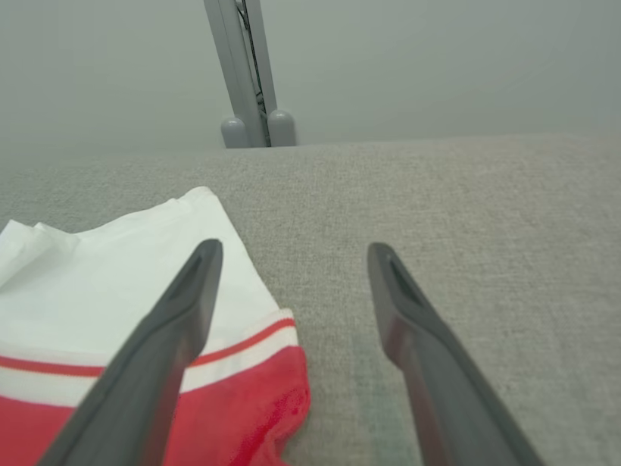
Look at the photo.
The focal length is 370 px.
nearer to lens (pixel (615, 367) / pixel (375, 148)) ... Pixel (615, 367)
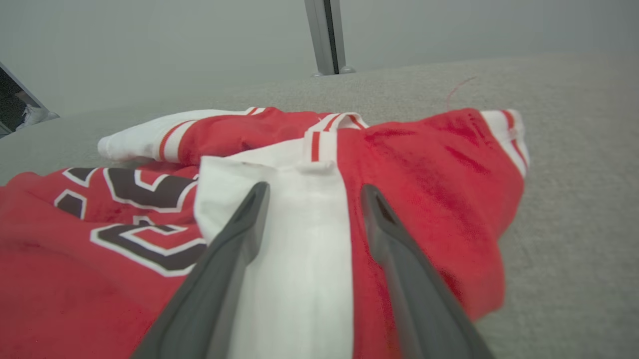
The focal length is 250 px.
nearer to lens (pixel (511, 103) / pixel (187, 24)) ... Pixel (511, 103)
